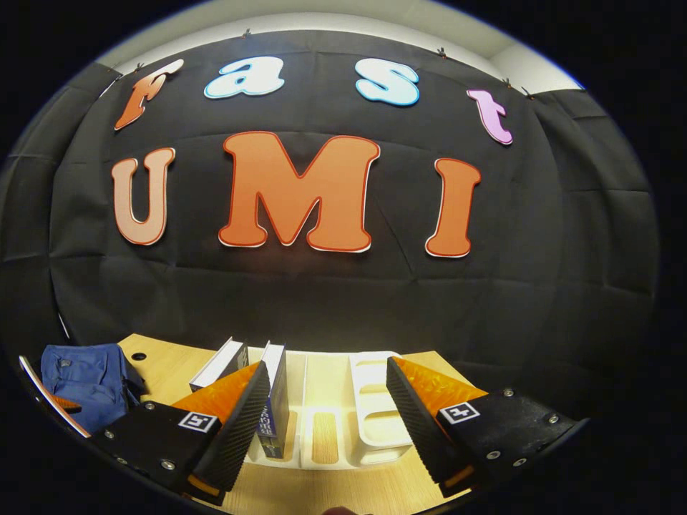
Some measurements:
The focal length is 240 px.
Estimate how far from the lens the surface at <288, 197> is. Reply in plain English.
Answer:
Close to 49.0 cm.
Estimate how far from the lens the bench at <165, 365> is. Reply in plain English.
Answer:
Close to 44.3 cm.
Estimate how far from the lens the surface at <366, 215> is. Reply in plain English.
Answer:
Close to 52.8 cm.
Estimate how far from the lens the bookshelf at <374, 400> is. Reply in plain English.
Answer:
Close to 29.5 cm.
Estimate how far from the lens the surface at <295, 109> is. Reply in plain English.
Answer:
Close to 45.8 cm.
Estimate how far from the lens the surface at <179, 272> is. Reply in plain English.
Answer:
Close to 50.1 cm.
